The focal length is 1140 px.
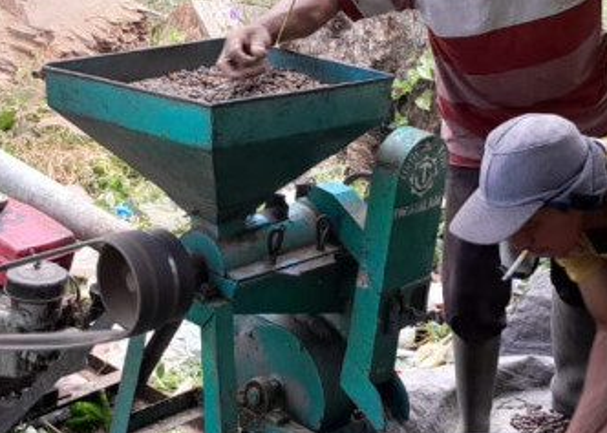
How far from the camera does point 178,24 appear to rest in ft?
21.5

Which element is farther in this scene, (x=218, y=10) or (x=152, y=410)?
(x=218, y=10)

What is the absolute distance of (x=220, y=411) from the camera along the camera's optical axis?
105 inches

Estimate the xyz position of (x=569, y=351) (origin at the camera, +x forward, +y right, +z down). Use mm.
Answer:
(3434, 796, 404)

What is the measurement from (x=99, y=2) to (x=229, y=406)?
4339 millimetres

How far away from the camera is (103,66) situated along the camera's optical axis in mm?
2805

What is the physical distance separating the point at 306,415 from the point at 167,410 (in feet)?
1.65

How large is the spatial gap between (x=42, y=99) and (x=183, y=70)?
329 centimetres

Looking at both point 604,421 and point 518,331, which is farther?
point 518,331

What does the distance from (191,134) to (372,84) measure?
1.59 feet

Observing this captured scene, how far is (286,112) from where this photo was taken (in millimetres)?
2447

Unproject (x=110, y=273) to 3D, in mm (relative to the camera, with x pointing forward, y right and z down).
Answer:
(2572, -432, 126)

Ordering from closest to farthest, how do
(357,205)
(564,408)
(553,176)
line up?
(553,176), (357,205), (564,408)

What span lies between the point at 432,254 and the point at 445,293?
1.31 feet

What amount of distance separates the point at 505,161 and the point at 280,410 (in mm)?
1143

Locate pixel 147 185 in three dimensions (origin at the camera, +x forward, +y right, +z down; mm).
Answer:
(5719, -781, -156)

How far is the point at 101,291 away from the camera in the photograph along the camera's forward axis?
8.50 ft

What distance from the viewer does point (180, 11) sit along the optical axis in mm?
6557

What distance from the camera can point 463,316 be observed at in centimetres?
316

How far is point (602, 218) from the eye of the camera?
7.57ft

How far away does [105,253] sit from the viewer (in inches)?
100

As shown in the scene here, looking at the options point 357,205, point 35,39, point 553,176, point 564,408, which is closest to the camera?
point 553,176
